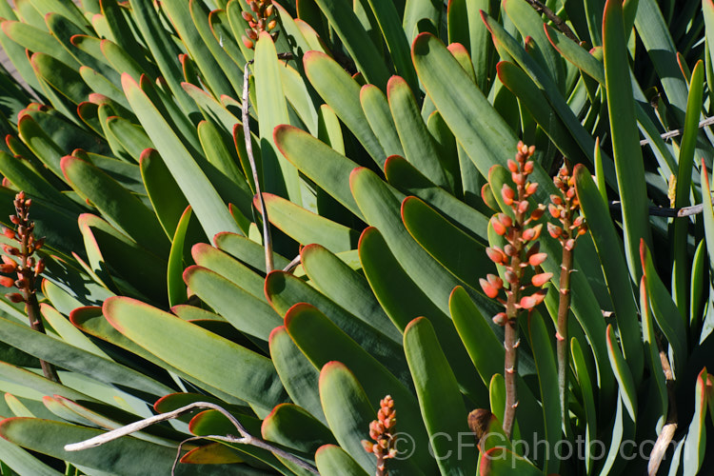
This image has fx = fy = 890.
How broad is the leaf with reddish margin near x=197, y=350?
Roughly 4.1 centimeters.
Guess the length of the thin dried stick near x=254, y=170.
Roughly 20.6 centimeters.
